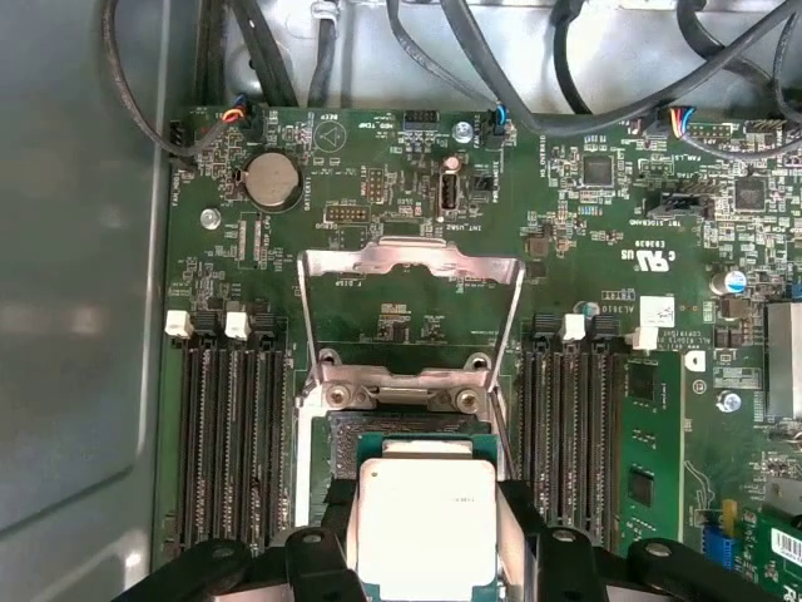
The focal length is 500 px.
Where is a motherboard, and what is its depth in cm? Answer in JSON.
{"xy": [642, 369], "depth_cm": 16.5}
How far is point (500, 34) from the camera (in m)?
0.204
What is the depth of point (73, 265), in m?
0.139
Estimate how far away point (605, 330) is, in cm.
17.3
